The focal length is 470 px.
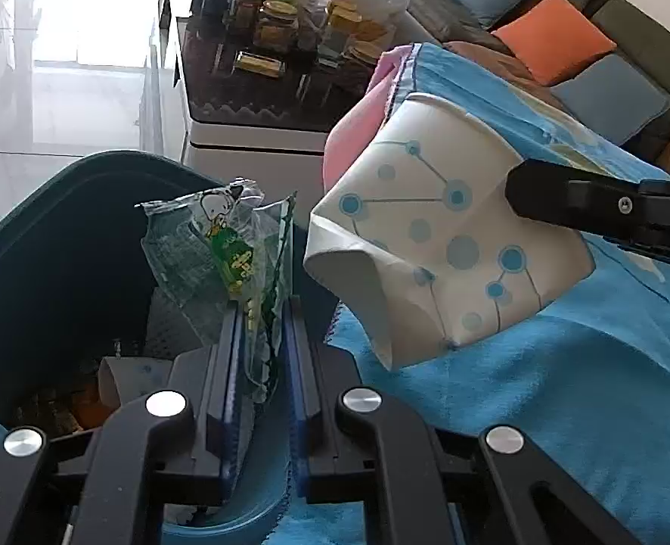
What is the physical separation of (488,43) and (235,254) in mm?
1661

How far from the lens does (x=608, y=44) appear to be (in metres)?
1.24

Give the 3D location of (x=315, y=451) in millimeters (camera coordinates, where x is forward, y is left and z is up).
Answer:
(74, 2, -30)

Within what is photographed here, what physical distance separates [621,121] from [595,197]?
4.644ft

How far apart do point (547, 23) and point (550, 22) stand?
0.01 metres

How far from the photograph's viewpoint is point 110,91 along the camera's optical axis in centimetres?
111.3

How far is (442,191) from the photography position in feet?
0.41

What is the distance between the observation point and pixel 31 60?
41.81 inches

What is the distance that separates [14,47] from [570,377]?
1.58 m

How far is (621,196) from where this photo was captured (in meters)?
0.10

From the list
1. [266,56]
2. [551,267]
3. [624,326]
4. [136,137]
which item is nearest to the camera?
[551,267]

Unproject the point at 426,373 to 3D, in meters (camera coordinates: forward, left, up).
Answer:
(0.150, -0.030, -0.034)

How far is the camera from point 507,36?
149.4 centimetres

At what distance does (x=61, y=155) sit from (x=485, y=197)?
105.4 centimetres

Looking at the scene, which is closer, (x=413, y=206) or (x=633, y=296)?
(x=413, y=206)

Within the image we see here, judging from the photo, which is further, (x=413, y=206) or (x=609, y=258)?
(x=609, y=258)

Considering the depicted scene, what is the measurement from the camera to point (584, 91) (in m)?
1.27

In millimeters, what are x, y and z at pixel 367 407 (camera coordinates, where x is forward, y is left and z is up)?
(80, -6, -24)

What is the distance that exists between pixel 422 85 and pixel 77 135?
978mm

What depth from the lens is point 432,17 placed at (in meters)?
1.45

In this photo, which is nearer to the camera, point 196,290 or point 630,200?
point 630,200

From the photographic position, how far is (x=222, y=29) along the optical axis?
0.83 metres

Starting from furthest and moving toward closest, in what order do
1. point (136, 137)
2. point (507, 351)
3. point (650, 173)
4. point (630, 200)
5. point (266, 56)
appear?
point (136, 137) → point (266, 56) → point (650, 173) → point (507, 351) → point (630, 200)
